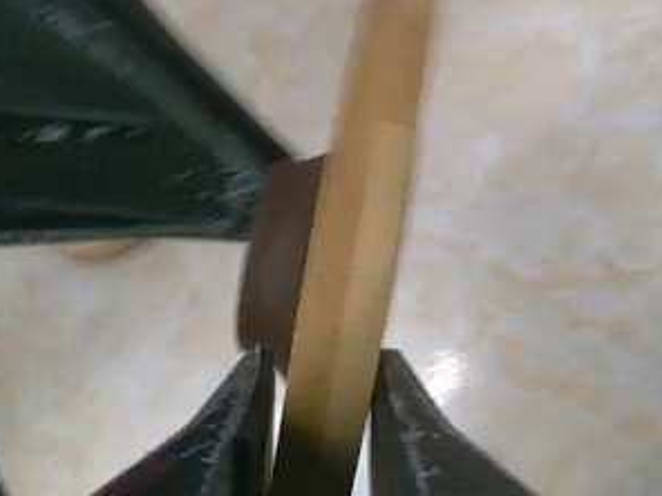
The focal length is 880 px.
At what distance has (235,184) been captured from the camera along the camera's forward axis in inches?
7.07

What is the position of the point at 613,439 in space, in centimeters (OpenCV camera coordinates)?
(11.3, 7.6, 34.8)

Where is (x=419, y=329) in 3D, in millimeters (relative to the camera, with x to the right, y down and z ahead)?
(41, 38, 406)

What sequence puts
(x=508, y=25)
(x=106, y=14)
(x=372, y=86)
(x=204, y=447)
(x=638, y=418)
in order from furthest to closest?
(x=508, y=25) → (x=638, y=418) → (x=106, y=14) → (x=372, y=86) → (x=204, y=447)

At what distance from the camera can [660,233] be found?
0.376 metres

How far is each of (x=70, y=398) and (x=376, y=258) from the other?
15.75 inches

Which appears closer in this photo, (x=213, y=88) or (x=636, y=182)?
(x=213, y=88)

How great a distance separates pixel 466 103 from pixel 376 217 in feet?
1.132

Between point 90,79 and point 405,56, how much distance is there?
0.073m

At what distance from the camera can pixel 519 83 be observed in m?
0.441

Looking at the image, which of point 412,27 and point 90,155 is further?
point 90,155

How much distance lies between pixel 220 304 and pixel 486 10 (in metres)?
0.213

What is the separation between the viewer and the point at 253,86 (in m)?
0.522

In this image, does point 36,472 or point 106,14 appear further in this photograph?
point 36,472

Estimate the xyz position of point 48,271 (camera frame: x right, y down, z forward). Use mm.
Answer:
(-170, 14, 530)

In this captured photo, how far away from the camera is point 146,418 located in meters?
0.452

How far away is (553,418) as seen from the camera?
0.362 meters

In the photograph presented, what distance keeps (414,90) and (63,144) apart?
85 millimetres

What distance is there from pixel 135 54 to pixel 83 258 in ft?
1.189

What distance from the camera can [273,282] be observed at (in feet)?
0.511

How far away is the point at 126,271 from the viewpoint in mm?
503

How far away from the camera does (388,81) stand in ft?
0.402

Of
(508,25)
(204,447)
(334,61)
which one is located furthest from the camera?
(334,61)
